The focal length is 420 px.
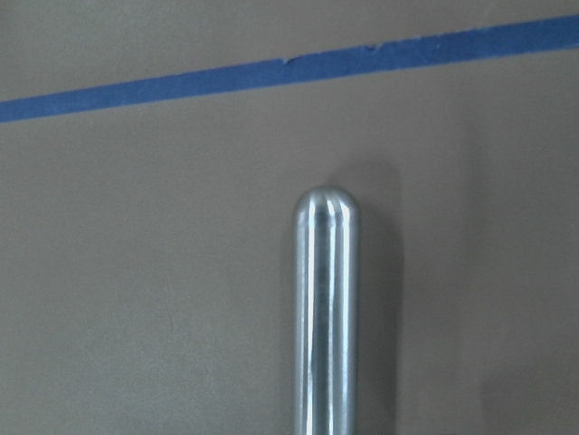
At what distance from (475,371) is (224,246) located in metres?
0.11

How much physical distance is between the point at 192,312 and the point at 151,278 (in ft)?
0.08

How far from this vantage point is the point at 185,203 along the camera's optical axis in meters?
0.18

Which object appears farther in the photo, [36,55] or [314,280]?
[36,55]

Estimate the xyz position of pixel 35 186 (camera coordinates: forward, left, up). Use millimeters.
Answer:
(205, 124, 16)

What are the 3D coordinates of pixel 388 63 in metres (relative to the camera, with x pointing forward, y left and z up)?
(0.147, -0.034, 0.055)

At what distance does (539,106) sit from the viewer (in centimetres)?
13.5

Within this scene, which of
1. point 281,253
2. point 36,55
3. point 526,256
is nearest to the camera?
point 526,256

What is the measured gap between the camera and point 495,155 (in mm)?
141

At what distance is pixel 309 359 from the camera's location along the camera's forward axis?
0.15m

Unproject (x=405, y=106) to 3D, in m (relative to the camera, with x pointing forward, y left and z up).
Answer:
(0.147, -0.040, 0.040)

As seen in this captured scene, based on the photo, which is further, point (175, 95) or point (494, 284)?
point (175, 95)

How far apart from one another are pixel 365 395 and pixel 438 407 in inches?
1.08

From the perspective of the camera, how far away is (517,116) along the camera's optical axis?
13.7 centimetres

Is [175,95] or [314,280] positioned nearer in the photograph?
[314,280]

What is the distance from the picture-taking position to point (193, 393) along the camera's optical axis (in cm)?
19.3

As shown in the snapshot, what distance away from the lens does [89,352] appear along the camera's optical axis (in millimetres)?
210

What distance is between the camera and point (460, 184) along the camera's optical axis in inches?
5.72

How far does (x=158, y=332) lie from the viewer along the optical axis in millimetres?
194

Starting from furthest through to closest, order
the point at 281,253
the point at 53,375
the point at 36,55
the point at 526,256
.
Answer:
1. the point at 53,375
2. the point at 36,55
3. the point at 281,253
4. the point at 526,256

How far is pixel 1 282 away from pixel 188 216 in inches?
4.81

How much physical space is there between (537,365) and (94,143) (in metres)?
0.20

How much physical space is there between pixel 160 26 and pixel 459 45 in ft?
0.38
